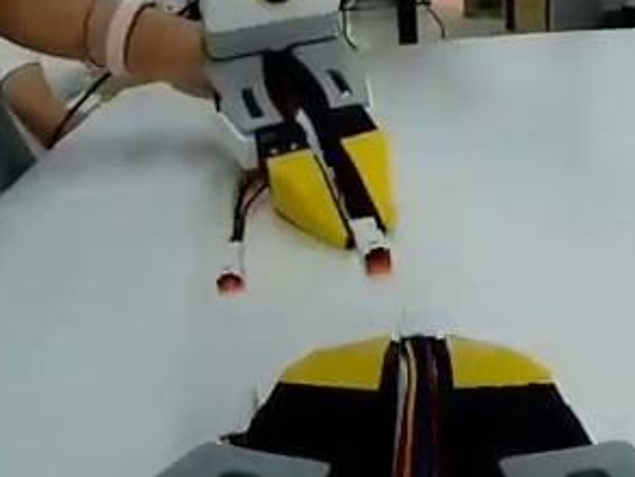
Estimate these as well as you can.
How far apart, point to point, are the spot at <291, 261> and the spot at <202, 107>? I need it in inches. around 11.8 inches
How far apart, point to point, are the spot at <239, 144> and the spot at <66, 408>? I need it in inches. around 5.7 inches
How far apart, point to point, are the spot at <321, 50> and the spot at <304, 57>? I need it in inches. around 0.5 inches
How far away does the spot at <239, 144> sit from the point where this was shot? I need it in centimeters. around 21.7 centimeters
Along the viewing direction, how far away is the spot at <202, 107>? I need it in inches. around 17.1 inches
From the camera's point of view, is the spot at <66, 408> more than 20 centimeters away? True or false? false
